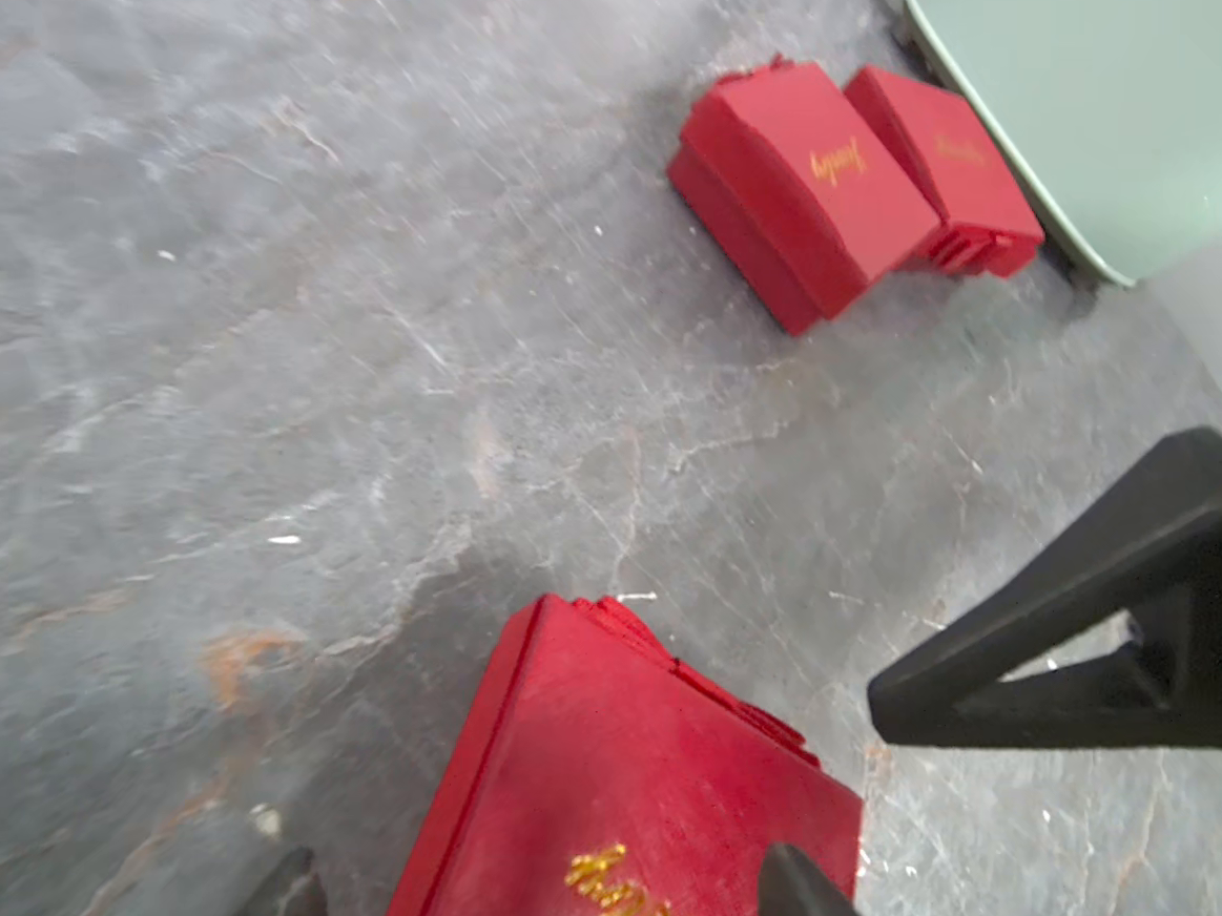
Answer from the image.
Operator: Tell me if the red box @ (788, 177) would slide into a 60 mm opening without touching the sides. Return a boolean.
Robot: False
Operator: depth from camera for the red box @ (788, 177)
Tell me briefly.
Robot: 245 mm from the camera.
